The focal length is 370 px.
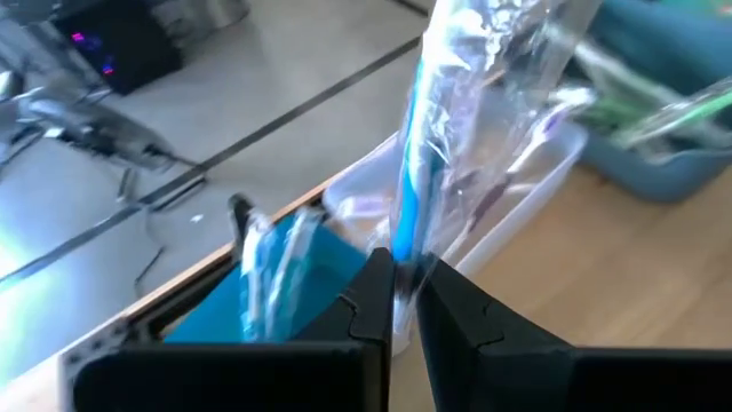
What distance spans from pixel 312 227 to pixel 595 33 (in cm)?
36.0

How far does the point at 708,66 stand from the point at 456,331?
0.413 m

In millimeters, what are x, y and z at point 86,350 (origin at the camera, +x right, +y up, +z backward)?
(-241, -121, -313)

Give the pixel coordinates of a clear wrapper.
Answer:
[419,160]

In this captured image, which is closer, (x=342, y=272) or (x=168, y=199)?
(x=342, y=272)

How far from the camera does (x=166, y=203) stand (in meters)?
1.680

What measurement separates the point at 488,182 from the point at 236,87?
7.095 feet

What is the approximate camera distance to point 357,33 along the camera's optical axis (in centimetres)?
226.6

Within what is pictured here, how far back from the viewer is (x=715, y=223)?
0.960 ft

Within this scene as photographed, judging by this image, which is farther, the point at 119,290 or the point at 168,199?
the point at 168,199

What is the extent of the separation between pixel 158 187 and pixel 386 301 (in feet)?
6.381

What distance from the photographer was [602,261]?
0.294 m

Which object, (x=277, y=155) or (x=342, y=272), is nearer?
(x=342, y=272)

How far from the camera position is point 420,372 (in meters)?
0.273

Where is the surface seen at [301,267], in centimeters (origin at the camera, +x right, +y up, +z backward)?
(-4.9, -4.3, -27.2)

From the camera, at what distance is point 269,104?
1.987 meters

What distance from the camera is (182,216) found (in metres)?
1.614

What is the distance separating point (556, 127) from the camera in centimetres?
29.0
